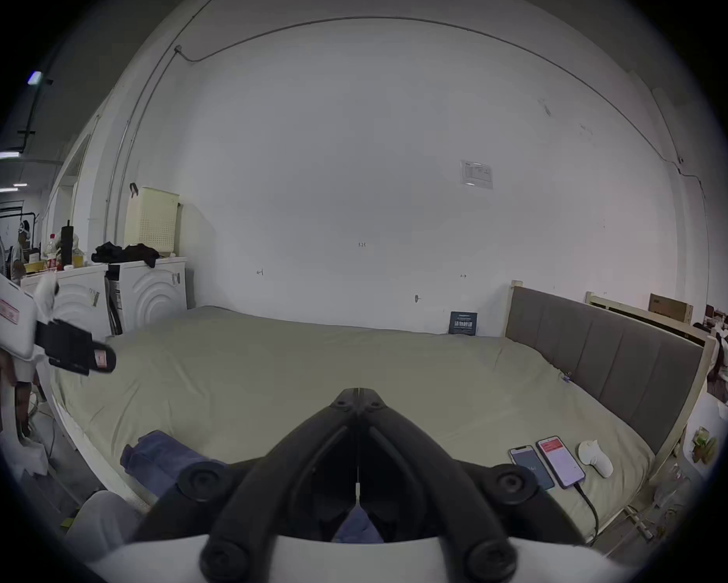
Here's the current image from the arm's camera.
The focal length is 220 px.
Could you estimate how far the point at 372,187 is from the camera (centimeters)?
119.8 centimeters.
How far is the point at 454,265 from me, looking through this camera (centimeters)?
122.3 centimeters.
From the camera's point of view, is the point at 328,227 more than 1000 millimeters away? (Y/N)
Y.
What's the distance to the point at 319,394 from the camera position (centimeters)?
57.3 centimeters.
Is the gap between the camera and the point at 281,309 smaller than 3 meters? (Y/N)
Y.
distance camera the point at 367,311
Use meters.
1.293 meters.
